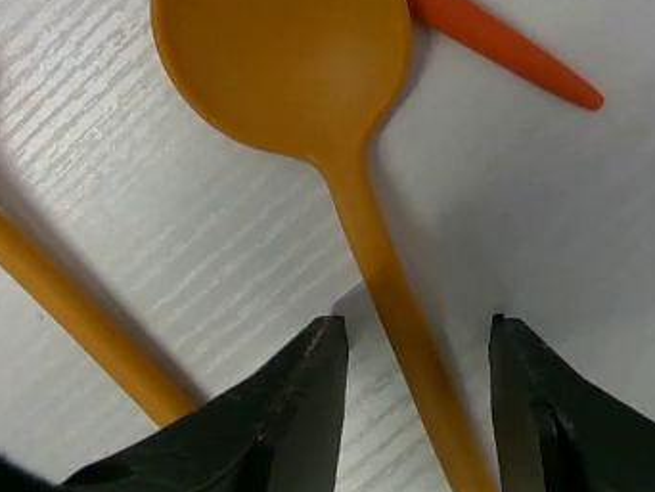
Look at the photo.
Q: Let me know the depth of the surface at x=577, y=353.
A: 14.7cm
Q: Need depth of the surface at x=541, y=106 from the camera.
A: 13.2cm
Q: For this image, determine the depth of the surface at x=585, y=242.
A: 13.9cm
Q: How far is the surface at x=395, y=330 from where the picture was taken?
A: 14.4cm
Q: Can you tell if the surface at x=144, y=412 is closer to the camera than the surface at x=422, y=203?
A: no
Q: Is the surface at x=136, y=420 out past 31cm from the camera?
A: no
